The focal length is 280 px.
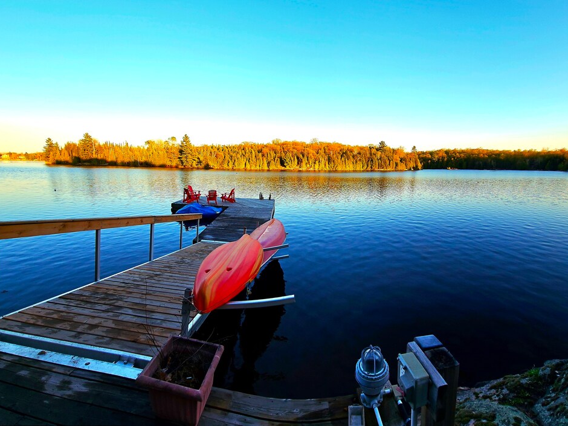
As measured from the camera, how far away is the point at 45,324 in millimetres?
3631

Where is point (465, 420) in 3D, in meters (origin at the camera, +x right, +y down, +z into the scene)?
(2.02, 2.30, 2.96)

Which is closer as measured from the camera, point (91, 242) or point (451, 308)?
point (451, 308)

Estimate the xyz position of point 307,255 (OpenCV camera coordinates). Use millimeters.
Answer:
(989, 1703, 10950)

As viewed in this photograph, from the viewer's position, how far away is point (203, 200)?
21480 mm

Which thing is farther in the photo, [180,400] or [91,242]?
[91,242]

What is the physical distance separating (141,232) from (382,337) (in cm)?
1288

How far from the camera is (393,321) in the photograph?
632 centimetres

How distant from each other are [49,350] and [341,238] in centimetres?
1138

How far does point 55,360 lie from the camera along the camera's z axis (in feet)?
9.62

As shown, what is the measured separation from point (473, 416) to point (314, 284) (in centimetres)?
555

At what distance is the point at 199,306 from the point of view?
361 cm

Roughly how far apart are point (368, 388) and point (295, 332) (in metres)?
3.76

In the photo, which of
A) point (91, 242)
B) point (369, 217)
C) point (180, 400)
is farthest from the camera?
point (369, 217)

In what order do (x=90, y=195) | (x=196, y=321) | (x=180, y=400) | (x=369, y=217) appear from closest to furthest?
(x=180, y=400), (x=196, y=321), (x=369, y=217), (x=90, y=195)

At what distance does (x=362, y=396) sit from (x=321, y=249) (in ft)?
29.9

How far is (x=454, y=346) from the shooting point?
5.43 meters

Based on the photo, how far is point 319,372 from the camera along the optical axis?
4.86 m

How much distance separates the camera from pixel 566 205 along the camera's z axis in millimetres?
21296

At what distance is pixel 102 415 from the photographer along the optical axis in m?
2.31

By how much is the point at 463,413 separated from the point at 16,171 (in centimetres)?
7804

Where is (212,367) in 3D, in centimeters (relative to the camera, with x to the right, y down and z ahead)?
(-60, 132, 243)

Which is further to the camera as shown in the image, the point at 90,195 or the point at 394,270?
the point at 90,195
